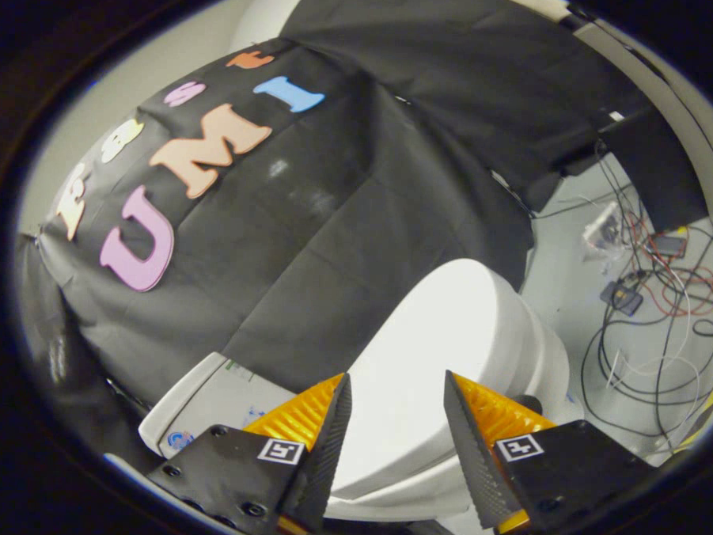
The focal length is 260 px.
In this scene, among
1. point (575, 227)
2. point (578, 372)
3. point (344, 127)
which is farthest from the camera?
point (344, 127)

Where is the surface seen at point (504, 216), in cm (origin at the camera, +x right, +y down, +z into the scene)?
(53.6, -22.6, 82.8)

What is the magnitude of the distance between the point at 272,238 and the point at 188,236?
0.27 metres

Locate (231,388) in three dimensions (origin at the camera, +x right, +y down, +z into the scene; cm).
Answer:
(-24.2, 24.6, 38.8)

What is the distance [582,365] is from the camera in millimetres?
316

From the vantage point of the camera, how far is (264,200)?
686 mm

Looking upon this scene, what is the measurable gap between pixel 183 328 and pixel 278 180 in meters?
0.55

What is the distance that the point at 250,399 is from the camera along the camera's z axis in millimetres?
392

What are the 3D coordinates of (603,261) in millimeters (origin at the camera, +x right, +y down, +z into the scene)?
(581, -26, 409)

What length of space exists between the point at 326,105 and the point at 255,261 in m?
0.65

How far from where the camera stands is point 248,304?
0.65 metres

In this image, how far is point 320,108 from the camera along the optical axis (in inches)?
28.95

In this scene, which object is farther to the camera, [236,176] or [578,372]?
[236,176]

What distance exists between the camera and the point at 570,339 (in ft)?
1.29

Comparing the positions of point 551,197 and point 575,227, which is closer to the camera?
point 575,227

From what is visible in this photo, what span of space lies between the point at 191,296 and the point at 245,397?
39.2cm

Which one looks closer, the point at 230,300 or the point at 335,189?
the point at 230,300

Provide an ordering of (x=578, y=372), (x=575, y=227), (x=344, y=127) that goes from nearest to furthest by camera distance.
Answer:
(x=578, y=372) → (x=575, y=227) → (x=344, y=127)

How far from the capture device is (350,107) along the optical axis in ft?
2.50

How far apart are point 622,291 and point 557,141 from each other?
2.252 ft

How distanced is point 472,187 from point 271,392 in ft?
3.01

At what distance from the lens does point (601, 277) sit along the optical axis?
1.289ft

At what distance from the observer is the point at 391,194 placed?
772 mm
